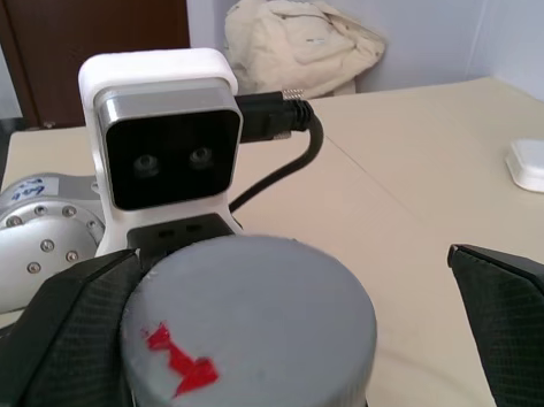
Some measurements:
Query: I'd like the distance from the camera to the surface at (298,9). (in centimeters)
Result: 110.6 centimeters
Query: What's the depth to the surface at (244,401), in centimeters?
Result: 6.9 centimeters
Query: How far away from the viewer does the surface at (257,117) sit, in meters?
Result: 0.158 meters
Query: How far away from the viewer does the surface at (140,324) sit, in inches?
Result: 3.2 inches
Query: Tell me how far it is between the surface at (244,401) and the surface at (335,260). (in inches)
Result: 1.4 inches
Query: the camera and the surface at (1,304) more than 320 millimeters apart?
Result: no
